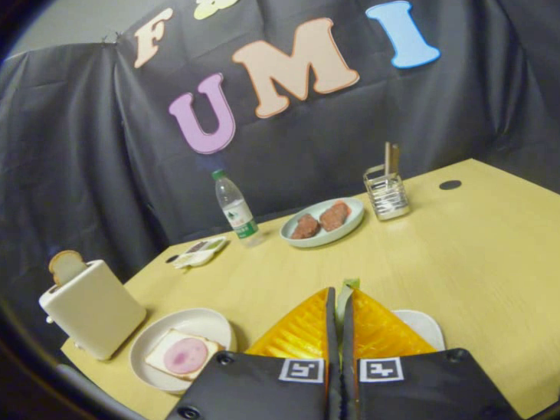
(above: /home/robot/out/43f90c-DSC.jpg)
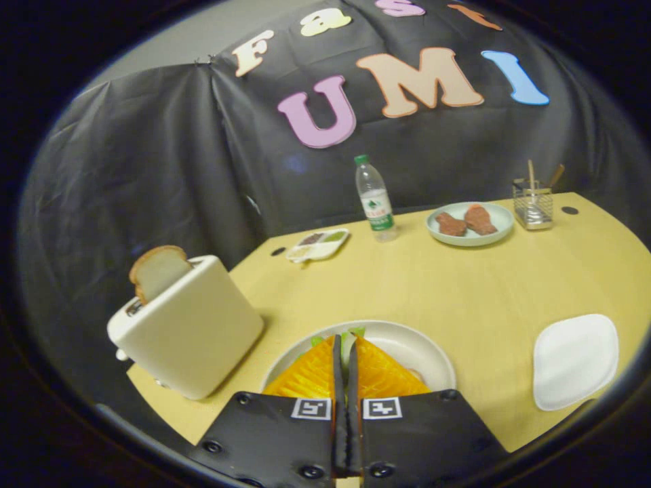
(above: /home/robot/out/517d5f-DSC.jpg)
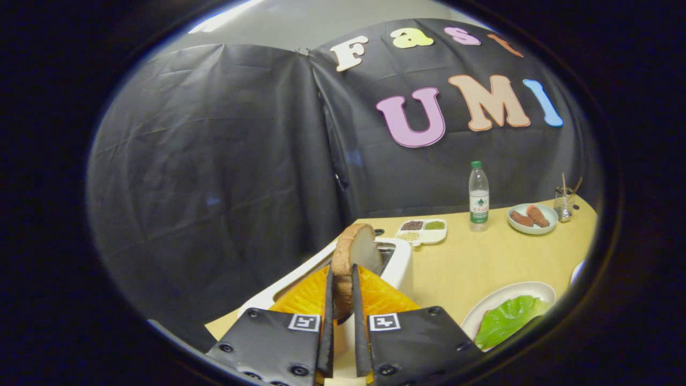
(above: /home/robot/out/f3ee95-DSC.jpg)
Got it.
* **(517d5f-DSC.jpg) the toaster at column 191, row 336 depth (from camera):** 22.7 centimeters
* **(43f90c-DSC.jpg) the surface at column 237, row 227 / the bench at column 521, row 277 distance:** 60.5 centimeters
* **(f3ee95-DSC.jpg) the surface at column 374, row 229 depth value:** 63.1 centimeters
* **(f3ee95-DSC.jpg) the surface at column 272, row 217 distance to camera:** 66.5 centimeters
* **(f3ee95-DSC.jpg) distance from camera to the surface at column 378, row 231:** 60.2 centimeters
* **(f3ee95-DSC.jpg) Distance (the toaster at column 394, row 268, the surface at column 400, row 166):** 76.0 centimeters
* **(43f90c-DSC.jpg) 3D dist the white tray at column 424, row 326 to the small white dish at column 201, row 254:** 63.4 centimeters
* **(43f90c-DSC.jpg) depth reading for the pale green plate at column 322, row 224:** 58.4 centimeters
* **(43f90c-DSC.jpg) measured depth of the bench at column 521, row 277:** 18.3 centimeters
